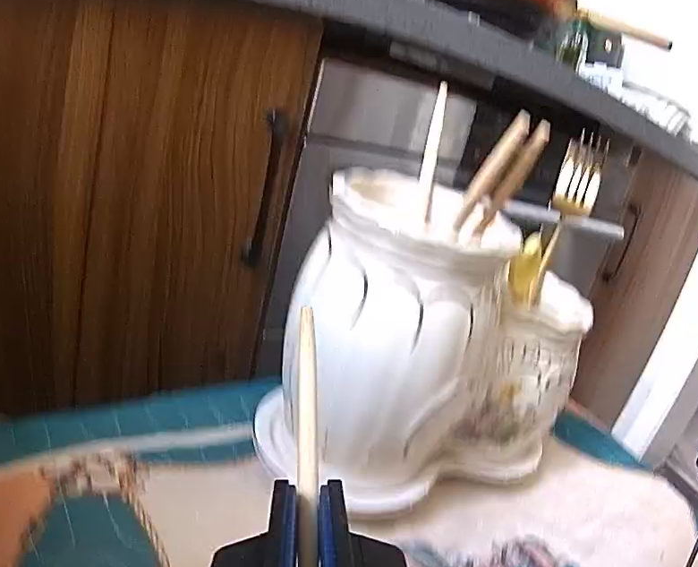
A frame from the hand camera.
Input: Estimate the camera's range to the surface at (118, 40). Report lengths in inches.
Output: Approx. 14.8in
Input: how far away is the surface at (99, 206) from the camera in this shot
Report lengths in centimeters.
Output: Approx. 42.7cm
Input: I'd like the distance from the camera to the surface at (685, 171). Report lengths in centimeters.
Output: Approx. 89.5cm
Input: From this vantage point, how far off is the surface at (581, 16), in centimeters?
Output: Approx. 88.0cm
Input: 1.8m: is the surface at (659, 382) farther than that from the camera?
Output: Nope
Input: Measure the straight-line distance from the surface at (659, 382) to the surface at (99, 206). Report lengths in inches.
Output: Approx. 49.0in
